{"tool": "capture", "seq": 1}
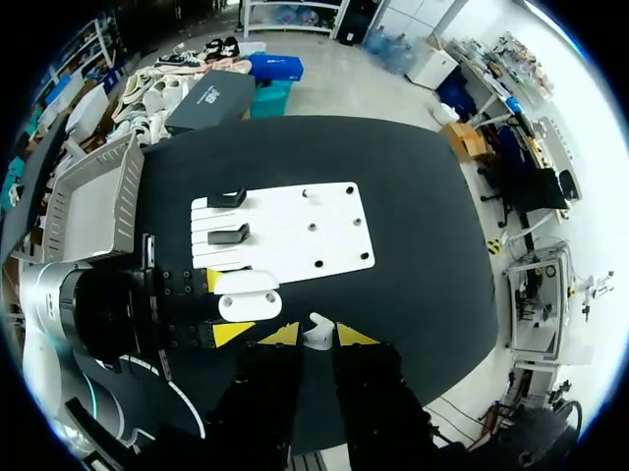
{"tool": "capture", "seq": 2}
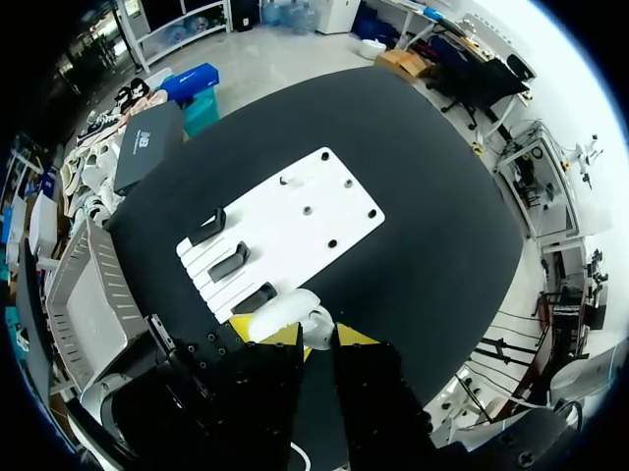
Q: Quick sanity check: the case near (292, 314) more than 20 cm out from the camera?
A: no
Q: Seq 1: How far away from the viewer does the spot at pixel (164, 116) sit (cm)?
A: about 51.9 cm
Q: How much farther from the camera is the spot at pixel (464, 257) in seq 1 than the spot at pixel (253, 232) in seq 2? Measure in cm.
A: 12.4 cm
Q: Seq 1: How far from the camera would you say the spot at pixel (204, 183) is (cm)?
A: about 32.2 cm
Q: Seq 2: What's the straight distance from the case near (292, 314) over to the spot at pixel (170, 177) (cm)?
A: about 35.6 cm
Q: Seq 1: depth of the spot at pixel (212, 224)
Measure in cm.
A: about 30.4 cm
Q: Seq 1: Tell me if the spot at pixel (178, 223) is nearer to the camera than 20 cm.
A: no
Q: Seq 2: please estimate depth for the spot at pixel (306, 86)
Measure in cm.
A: about 35.5 cm
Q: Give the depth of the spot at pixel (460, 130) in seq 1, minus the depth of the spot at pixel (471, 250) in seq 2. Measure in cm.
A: 110.7 cm
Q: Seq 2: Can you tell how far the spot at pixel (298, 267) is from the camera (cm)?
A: about 28.8 cm
